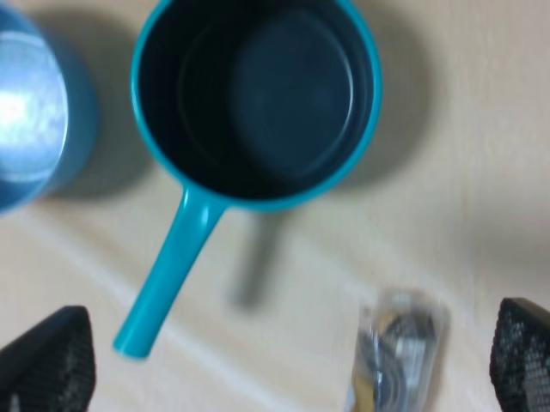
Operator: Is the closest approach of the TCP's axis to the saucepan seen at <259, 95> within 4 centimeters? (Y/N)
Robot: Y.
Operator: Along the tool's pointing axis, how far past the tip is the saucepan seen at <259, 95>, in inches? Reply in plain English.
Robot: Looking down the gripper's axis, the fingertips are behind the saucepan seen at <259, 95> by 7.8 inches.
